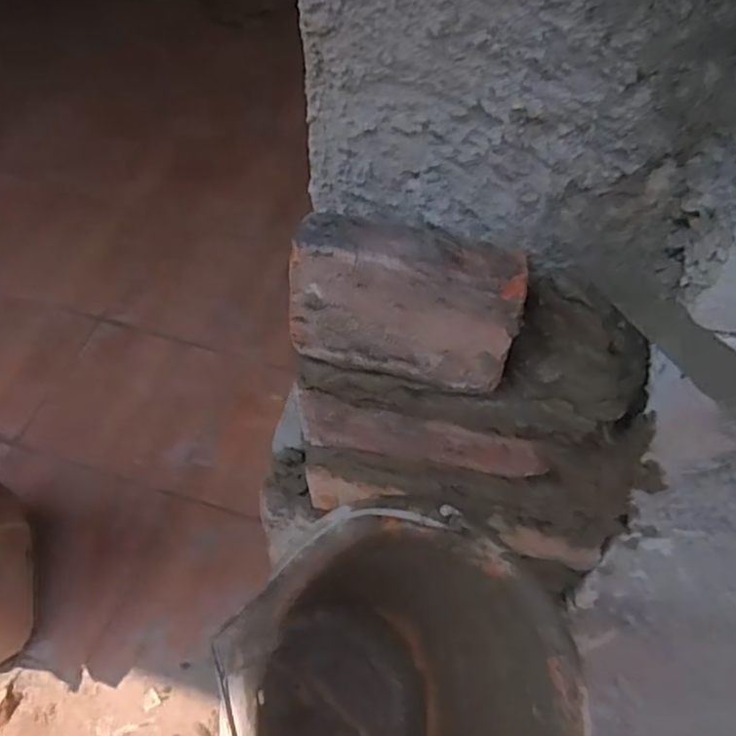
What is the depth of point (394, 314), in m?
0.418
